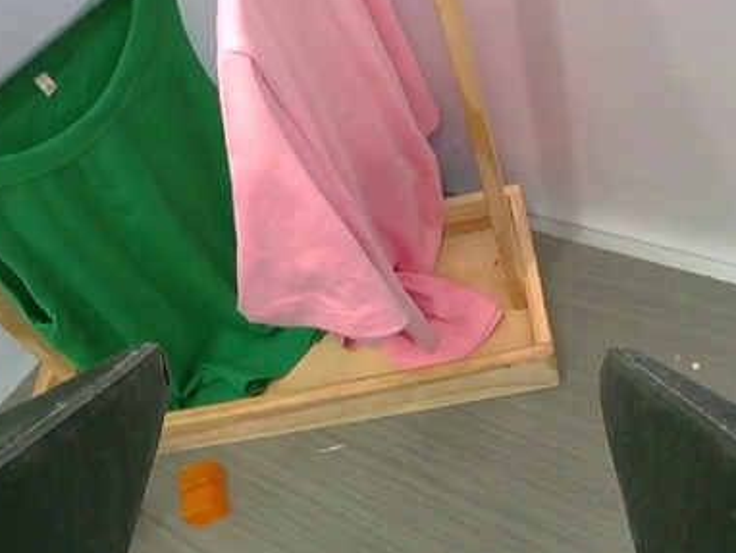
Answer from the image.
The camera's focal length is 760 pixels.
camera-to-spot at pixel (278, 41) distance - 0.45 metres
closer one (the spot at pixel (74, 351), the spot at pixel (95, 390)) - the spot at pixel (95, 390)
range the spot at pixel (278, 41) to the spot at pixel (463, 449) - 0.43 metres
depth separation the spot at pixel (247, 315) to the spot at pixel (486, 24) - 0.24 metres
